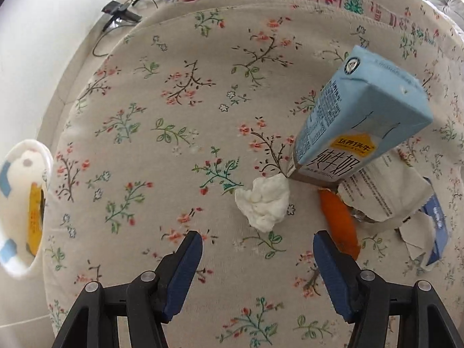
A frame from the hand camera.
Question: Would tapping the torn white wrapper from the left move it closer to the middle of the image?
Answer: No.

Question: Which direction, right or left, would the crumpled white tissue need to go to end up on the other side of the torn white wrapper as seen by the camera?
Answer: Right.

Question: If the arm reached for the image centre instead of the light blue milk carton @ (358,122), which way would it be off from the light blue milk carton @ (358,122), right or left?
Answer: Left.

